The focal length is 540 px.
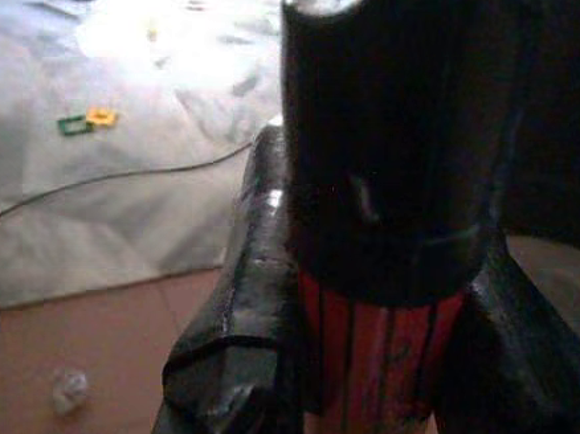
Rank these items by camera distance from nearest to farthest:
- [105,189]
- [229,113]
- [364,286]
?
[364,286]
[105,189]
[229,113]

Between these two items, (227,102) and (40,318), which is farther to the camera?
(227,102)

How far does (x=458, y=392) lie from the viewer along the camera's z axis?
6.6 cm

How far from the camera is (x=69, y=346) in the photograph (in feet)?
2.995

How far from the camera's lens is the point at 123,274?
1.030 metres

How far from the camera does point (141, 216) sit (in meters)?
1.143

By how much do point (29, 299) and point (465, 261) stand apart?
1.035 m

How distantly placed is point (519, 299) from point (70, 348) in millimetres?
949

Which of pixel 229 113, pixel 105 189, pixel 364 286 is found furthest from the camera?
pixel 229 113

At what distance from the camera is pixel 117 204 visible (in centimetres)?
115.8

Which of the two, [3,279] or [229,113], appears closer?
[3,279]

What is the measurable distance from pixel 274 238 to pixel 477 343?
2.9cm

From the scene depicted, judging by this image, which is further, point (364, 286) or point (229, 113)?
point (229, 113)

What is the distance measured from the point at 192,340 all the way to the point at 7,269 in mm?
1075

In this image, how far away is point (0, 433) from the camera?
0.811m

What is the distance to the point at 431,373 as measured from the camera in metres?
0.069

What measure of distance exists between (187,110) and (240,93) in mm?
174

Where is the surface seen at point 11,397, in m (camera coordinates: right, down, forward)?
(-0.418, 0.272, 0.848)

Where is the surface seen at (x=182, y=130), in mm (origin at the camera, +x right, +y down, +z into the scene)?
(-269, -219, 1371)

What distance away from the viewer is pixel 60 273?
1015 mm

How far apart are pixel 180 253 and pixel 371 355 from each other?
1.043m

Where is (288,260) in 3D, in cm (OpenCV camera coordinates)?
(0.0, 0.5, 7.0)

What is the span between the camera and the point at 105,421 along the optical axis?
83.4 centimetres
